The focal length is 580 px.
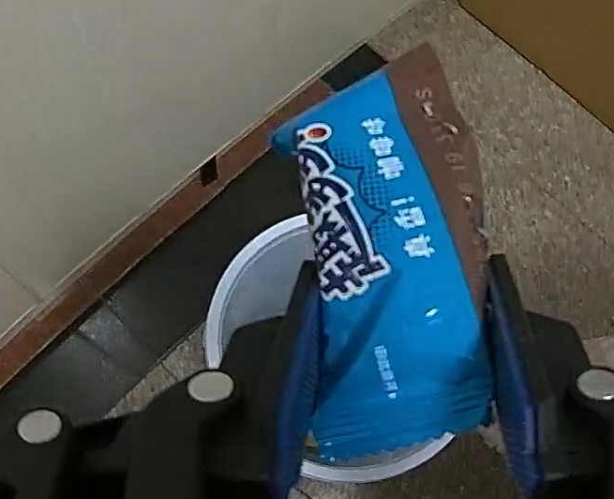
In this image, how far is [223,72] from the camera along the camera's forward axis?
23.53 inches

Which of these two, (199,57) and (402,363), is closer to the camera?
(402,363)

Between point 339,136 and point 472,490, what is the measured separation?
0.712 metres

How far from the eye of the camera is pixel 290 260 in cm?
59.0

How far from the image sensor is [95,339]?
0.731 m

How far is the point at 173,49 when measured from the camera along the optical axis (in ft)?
1.605

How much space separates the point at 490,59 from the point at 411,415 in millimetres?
976

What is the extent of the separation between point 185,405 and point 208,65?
528mm

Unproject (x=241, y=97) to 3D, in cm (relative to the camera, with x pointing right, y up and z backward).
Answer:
(-8.2, 18.0, -67.7)

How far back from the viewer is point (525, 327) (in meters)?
0.093

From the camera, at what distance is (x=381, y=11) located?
2.660 ft

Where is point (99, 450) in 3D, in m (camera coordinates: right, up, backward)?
(-0.031, -0.031, -0.079)

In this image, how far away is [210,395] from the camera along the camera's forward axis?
3.24 inches

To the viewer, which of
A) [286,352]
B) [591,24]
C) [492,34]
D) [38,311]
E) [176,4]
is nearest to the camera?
[286,352]

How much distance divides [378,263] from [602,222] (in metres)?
0.893

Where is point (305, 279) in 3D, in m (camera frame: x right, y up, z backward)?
(0.000, -0.006, -0.114)

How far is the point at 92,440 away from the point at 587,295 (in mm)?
873

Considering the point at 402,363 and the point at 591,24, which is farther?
the point at 591,24

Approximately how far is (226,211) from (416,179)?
716mm

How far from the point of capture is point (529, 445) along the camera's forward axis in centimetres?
7.2

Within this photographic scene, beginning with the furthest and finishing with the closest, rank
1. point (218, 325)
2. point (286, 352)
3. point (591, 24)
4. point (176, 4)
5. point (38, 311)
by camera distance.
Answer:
1. point (591, 24)
2. point (38, 311)
3. point (218, 325)
4. point (176, 4)
5. point (286, 352)

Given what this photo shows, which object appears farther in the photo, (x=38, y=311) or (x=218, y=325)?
(x=38, y=311)

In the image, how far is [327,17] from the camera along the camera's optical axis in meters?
0.681
